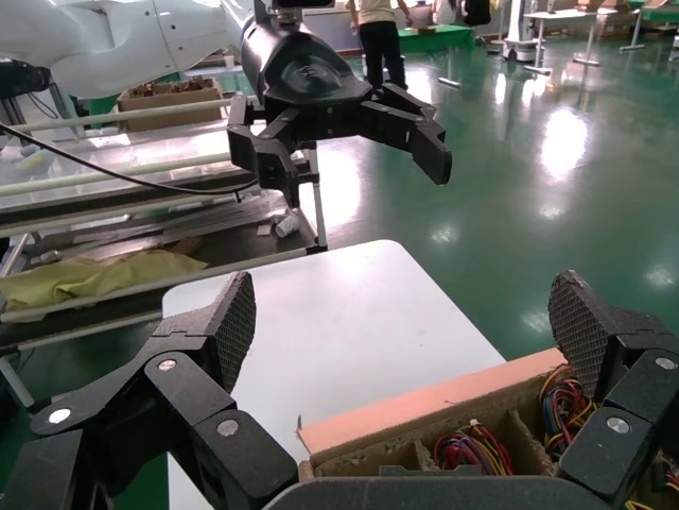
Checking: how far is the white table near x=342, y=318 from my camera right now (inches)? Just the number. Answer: 36.4
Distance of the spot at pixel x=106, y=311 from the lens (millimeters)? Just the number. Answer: 1448
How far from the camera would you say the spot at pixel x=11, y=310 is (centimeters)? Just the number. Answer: 138.2
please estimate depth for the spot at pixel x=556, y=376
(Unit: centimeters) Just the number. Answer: 43.0
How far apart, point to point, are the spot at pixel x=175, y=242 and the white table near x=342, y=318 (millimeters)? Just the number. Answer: 1070
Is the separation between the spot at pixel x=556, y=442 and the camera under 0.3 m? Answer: no
